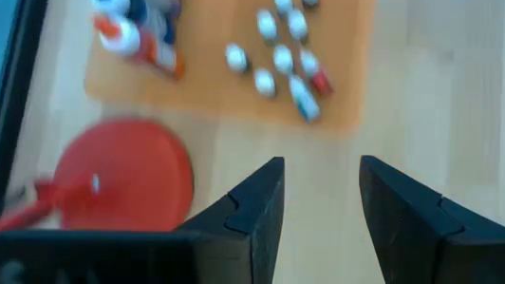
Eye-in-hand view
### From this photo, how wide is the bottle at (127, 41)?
~3 cm.

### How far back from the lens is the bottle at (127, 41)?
~25 cm.

